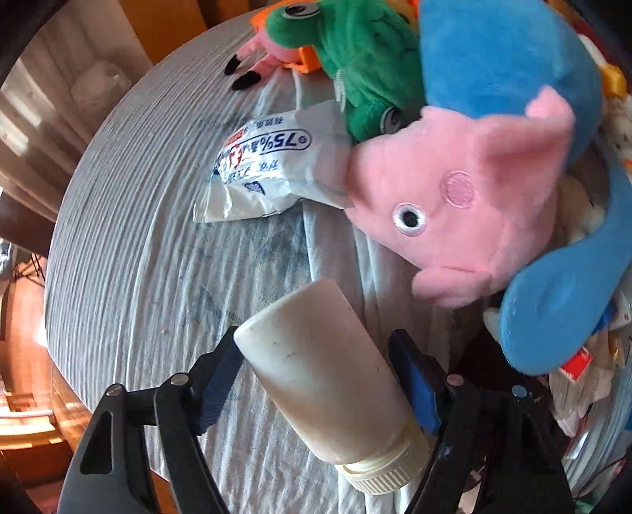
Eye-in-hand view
Find the distance between the green frog plush at (355, 59) and the camera. (Unit: centimeters) -> 14.5 cm
So how far is the green frog plush at (355, 59) from the surface at (313, 68) (centimeters)? -> 13.4 cm
Along the viewing direction, how far away is the surface at (313, 68) (centimeters)? -> 24.1 cm
Using depth, how far is the surface at (491, 225) from the white wipes packet at (264, 166) (centimeters)? -> 14.4 cm
Estimate the depth separation of the white wipes packet at (264, 166) relative to the surface at (330, 421). (Unit: centimeters) -> 6.9 cm
how far away is the surface at (245, 140) from the camera in this shot
(Unit: centimeters) -> 16.0 cm
